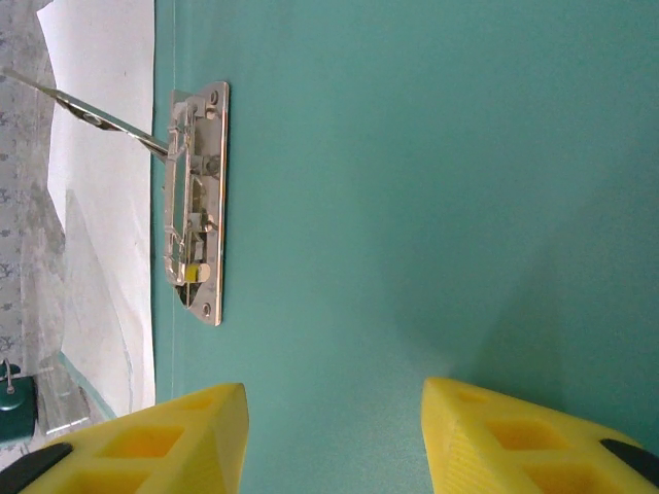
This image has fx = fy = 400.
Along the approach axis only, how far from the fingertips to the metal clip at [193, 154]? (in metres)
0.09m more.

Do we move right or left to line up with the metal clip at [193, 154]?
Should be left.

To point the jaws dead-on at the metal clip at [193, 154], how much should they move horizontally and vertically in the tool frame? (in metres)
The gripper should go 0.06m left and 0.04m up.

